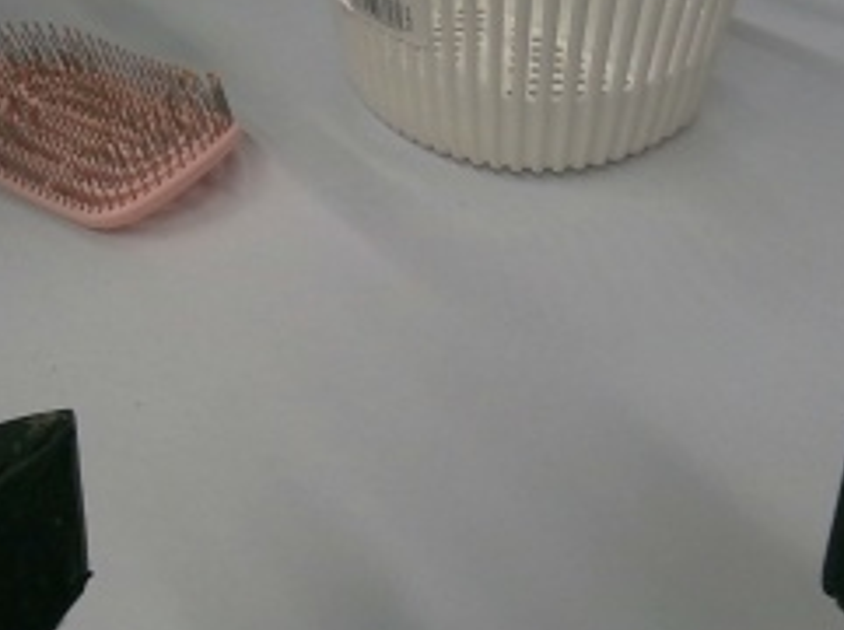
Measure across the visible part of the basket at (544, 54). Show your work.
True size ≈ 12.7 cm
Edges: (348, 64), (712, 64)
Size in pixels = 712 - 348 = 364 px
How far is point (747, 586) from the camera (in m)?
0.17
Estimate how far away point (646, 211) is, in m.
0.25
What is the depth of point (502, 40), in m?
0.23
